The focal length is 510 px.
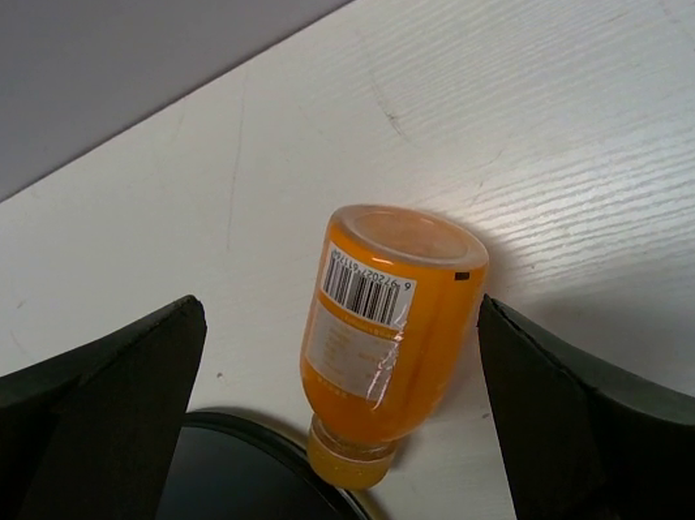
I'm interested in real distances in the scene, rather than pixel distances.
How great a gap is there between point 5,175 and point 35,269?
0.069 m

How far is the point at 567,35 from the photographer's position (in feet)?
0.695

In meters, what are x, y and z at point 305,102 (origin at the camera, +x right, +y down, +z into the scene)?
(-0.022, -0.084, 0.271)

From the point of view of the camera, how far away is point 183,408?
5.39 inches

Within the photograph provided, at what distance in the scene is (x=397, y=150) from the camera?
24.8 centimetres

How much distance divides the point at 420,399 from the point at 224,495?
0.420ft

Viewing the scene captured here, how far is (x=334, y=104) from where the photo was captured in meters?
0.263

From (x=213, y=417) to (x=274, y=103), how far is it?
0.174m

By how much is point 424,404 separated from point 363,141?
13.1 centimetres

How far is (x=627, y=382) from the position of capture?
0.086 m

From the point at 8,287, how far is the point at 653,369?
42.4cm

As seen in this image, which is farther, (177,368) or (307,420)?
(307,420)

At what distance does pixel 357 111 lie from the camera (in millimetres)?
257

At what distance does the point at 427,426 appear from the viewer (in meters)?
0.240

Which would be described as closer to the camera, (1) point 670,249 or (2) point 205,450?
(1) point 670,249

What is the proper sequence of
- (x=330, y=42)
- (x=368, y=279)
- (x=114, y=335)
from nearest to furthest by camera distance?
1. (x=114, y=335)
2. (x=368, y=279)
3. (x=330, y=42)

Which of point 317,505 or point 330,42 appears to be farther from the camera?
point 330,42

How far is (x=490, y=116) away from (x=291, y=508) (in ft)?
0.666

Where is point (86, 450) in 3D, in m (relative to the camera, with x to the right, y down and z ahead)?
(-0.045, 0.033, 0.090)

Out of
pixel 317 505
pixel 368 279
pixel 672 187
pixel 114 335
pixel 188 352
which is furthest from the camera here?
pixel 317 505

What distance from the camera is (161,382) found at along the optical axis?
0.398 feet

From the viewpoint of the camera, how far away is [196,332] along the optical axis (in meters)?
0.147

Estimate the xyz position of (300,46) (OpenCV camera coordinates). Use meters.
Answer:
(-0.025, -0.114, 0.271)
